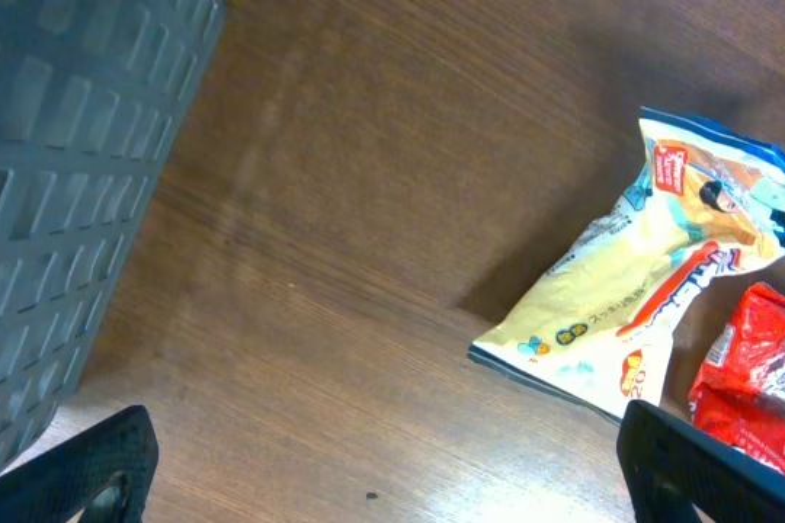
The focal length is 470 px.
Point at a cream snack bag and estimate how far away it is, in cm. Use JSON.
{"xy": [724, 205], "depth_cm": 23.6}
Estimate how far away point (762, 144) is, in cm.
25.9
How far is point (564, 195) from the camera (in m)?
0.320
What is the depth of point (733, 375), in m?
0.310
